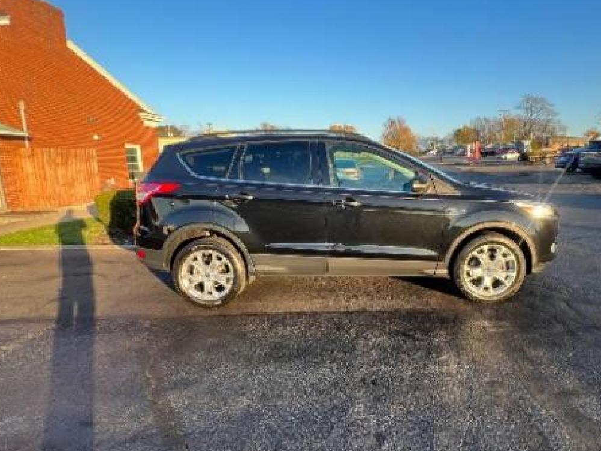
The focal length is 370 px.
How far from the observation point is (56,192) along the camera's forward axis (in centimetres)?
1378

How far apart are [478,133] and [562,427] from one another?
3151 inches

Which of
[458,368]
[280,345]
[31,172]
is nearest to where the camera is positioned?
[458,368]

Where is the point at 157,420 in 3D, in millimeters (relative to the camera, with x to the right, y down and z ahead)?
(-909, 1263, 2560)

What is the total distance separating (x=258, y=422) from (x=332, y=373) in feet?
2.25

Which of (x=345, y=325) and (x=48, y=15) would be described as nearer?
(x=345, y=325)

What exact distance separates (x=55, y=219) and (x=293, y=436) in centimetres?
1094

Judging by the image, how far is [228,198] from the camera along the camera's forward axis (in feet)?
13.6

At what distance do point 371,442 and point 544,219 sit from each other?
3127 millimetres

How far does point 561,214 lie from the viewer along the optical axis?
842 cm

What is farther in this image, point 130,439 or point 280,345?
point 280,345

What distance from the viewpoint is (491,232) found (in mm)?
3878

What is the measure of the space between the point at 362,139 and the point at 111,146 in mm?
16686

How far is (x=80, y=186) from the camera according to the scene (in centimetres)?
1456

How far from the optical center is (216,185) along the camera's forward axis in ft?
13.8

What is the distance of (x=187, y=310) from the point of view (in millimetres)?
4262

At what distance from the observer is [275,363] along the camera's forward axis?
3.10m

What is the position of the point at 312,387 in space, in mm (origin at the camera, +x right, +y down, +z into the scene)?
(103, 1187, 2746)

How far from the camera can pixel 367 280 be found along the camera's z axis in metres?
4.80

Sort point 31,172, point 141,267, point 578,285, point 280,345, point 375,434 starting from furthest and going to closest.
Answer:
point 31,172
point 141,267
point 578,285
point 280,345
point 375,434

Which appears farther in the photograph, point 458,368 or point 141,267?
point 141,267

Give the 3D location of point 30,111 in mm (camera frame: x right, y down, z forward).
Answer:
(-9193, -3959, 14102)

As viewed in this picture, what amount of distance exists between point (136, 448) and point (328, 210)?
2.56m
